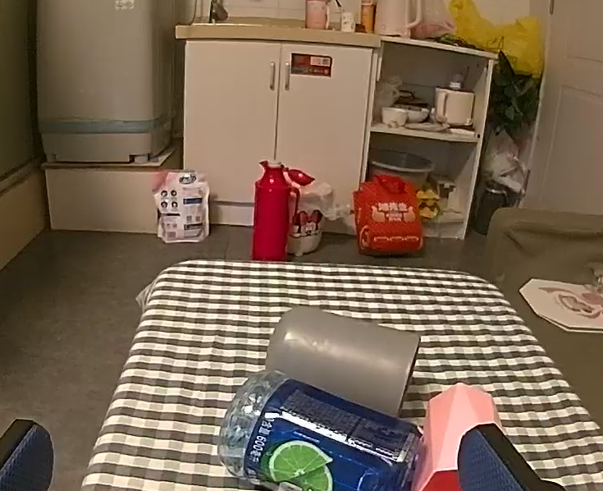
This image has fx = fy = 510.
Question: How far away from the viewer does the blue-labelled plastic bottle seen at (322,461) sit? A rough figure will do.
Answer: 26 cm

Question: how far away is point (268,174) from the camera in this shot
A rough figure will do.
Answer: 163 cm

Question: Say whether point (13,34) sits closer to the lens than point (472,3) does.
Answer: yes

